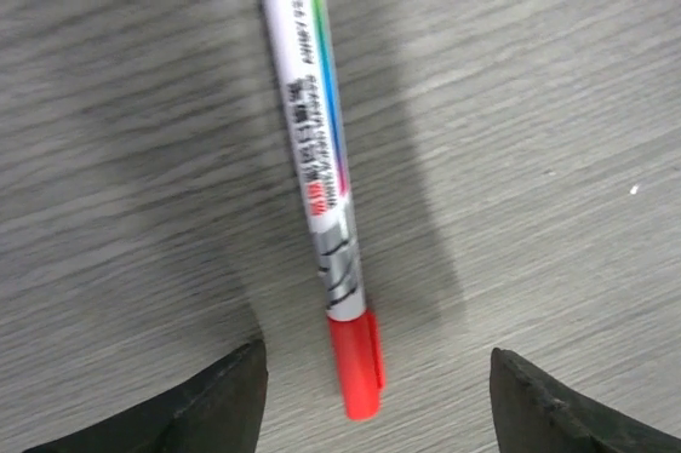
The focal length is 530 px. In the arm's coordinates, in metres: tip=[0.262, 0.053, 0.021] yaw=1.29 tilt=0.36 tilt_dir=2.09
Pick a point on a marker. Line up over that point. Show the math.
Marker: at (293, 23)
Spot straight below the gripper: (372, 348)
Error right in the image ≈ -0.014 m
Error up in the image ≈ 0.085 m
Image right, in the arm's axes = (cos(yaw), sin(yaw)) = (cos(1.29), sin(1.29)) = (0.277, 0.961)
Image up, in the arm's axes = (-sin(yaw), cos(yaw)) = (-0.961, 0.277)
Move = error right × image right + error up × image up = -0.014 × (0.277, 0.961) + 0.085 × (-0.961, 0.277) = (-0.086, 0.010) m
Target = tip + move = (0.262, 0.053) + (-0.086, 0.010) = (0.176, 0.063) m
Length of the move = √((-0.086)² + 0.010²) = 0.087 m
Lined up already (within 0.02 m)? 0.087 ≥ 0.02, so no
